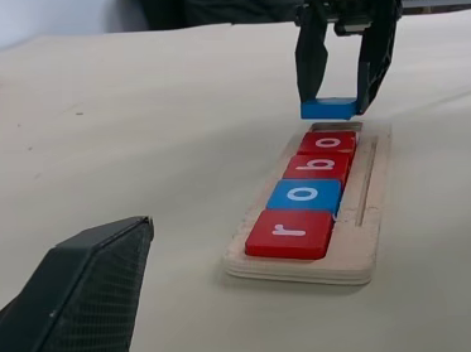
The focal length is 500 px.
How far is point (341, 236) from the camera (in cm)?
20.7
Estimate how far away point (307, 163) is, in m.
0.269
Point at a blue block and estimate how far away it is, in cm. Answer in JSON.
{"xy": [317, 196], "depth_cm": 23.1}
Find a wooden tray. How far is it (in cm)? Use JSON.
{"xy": [349, 265], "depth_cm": 19.0}
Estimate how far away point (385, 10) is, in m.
0.300
